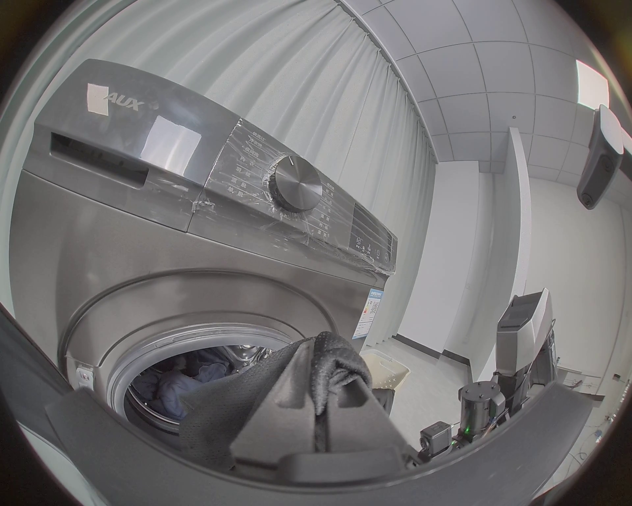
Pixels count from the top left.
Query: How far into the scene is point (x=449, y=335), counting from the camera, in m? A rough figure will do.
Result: Depth: 1.78 meters.
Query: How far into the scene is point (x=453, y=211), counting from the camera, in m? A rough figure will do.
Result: Looks like 2.05 meters.
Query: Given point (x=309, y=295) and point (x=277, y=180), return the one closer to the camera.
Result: point (x=277, y=180)
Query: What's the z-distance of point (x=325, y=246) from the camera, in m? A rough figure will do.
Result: About 0.21 meters.
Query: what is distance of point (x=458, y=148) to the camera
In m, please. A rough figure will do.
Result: Maybe 1.86 meters.
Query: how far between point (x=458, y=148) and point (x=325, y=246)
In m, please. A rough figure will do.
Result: I'd say 3.14 meters.
